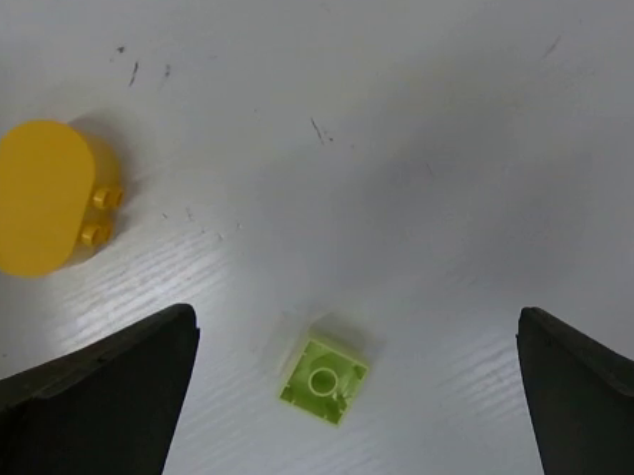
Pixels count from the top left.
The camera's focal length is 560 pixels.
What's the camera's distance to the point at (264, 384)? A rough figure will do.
about 11 in
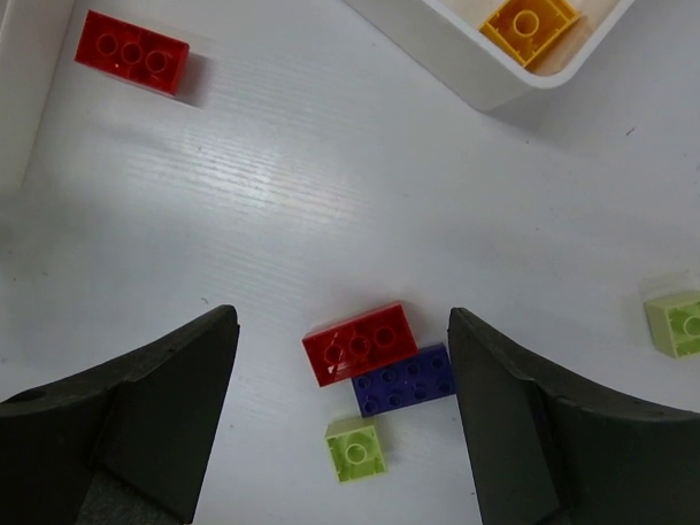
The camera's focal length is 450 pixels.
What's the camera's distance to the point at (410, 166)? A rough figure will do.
about 11 in
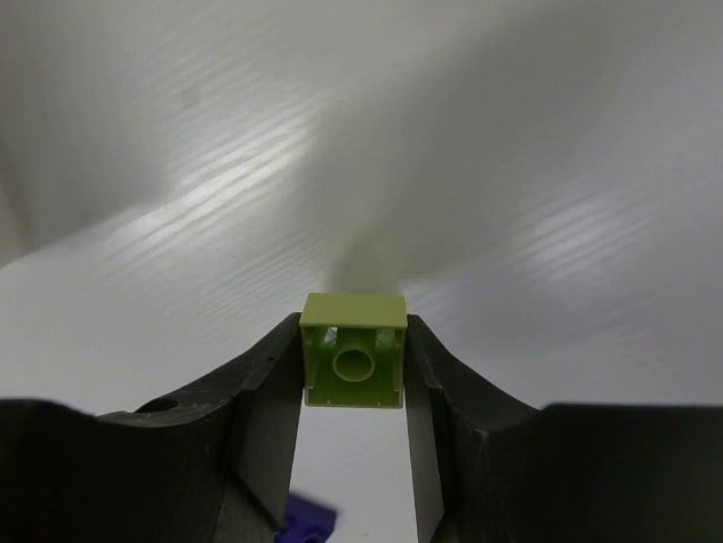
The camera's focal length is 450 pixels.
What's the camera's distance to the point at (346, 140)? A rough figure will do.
about 6 in
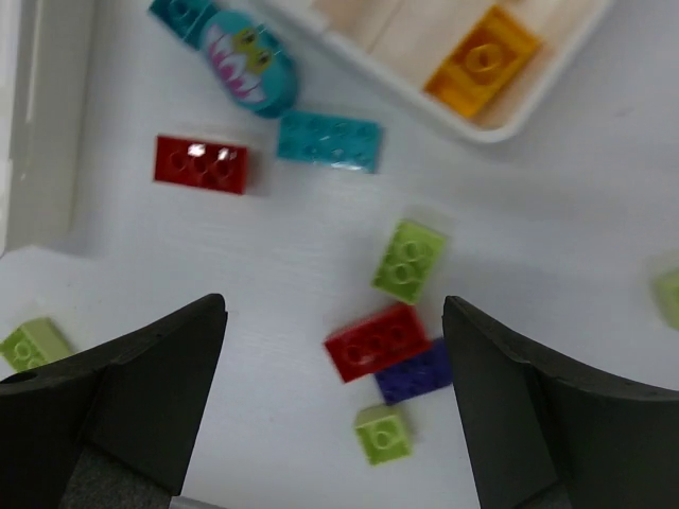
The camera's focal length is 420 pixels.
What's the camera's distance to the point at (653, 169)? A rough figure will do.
about 10 in
